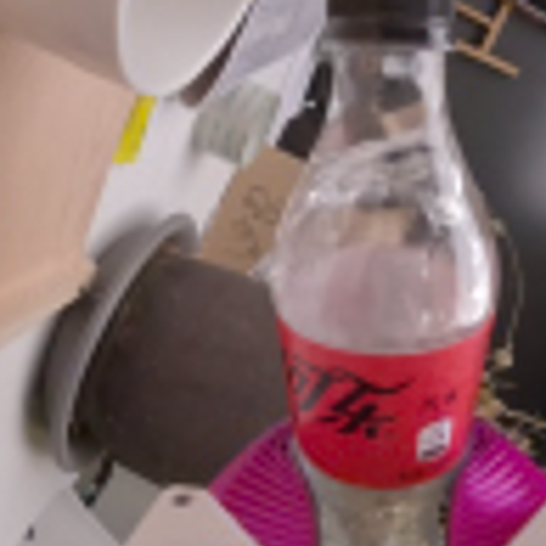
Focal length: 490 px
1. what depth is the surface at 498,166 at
2.19 metres
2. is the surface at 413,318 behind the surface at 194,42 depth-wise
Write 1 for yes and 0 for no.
0
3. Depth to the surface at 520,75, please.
2.02 metres
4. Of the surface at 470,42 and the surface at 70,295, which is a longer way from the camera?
the surface at 470,42
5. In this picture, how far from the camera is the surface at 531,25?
1.92 metres
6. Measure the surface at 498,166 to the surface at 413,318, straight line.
2.42 metres
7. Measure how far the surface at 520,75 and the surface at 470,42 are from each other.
0.30 metres
